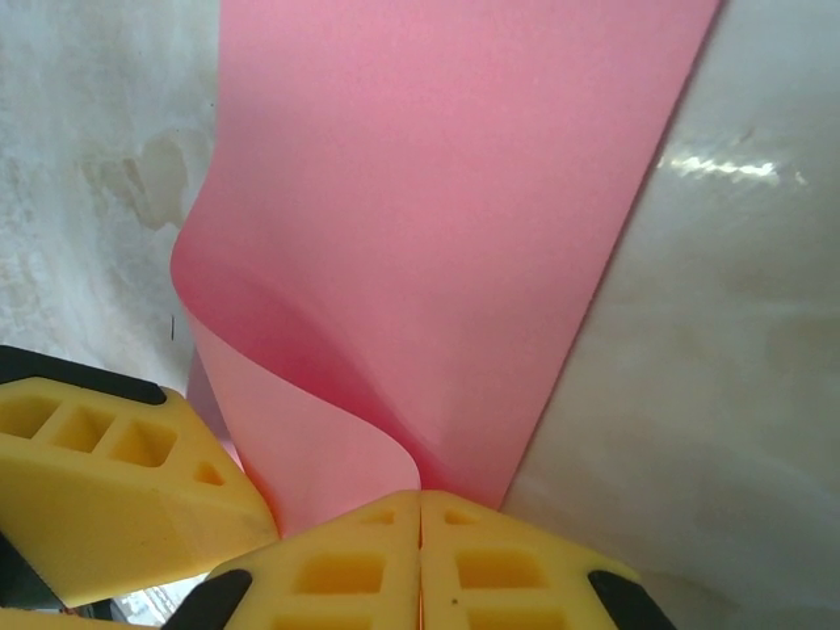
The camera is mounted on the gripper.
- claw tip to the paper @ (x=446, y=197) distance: 5.6cm
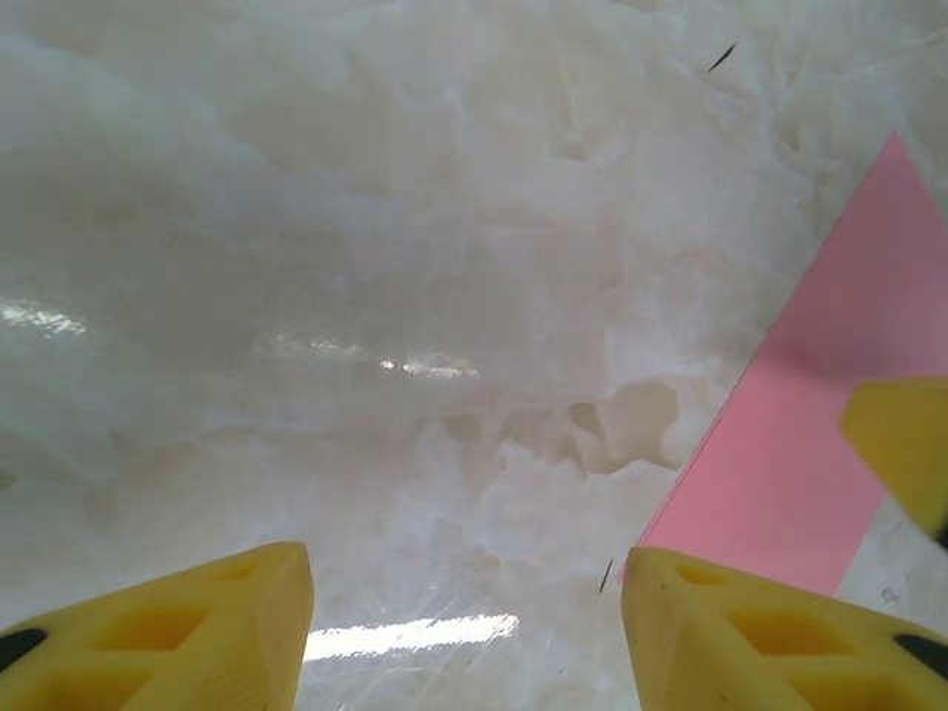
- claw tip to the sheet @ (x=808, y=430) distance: 16.2cm
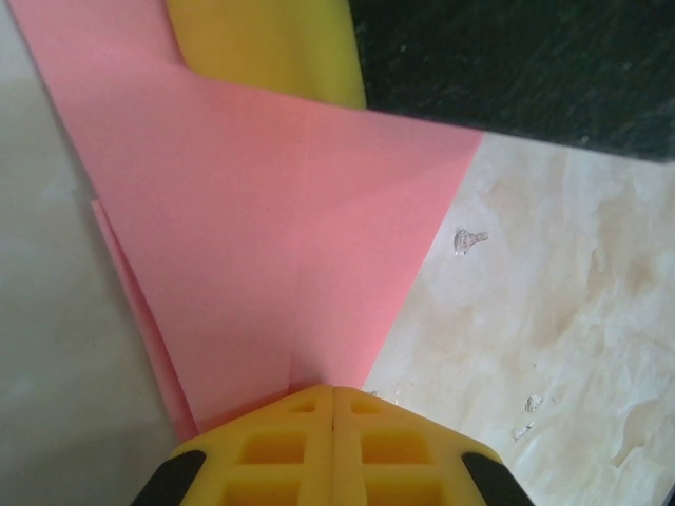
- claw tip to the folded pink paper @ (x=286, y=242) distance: 3.9cm
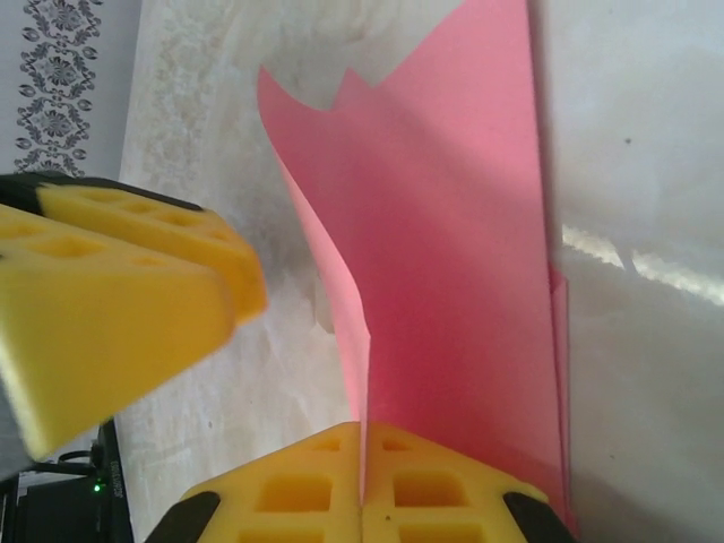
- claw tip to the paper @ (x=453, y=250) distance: 4.5cm
